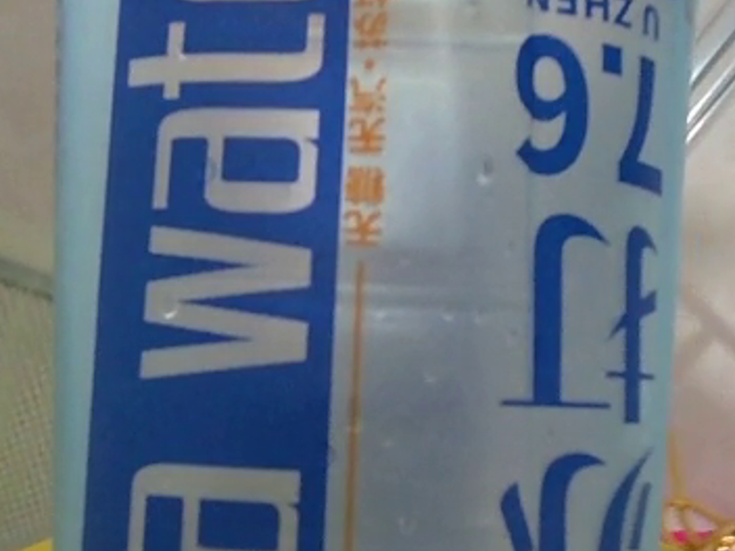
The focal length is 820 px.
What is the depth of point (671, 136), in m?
0.06
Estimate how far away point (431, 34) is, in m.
0.06
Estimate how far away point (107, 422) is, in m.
0.06
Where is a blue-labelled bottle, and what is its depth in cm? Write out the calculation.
Pixel: (376, 49)
Opposite edges: (59, 315), (673, 315)
Span in pixels = 673 - 59 = 614 px
Physical span ~ 4.5 cm
Distance = focal length * physical span / span in pixels = 820 * 4.5 / 614 = 6.0 cm
